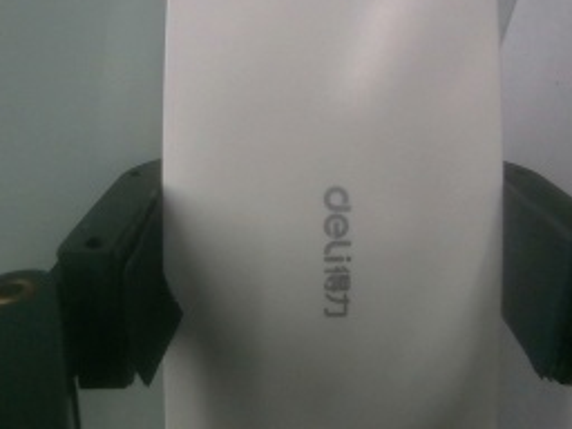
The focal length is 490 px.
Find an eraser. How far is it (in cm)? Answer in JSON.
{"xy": [329, 117], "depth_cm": 8.5}
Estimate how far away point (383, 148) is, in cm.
8.4
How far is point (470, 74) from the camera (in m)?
0.09
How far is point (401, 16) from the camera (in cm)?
8.7
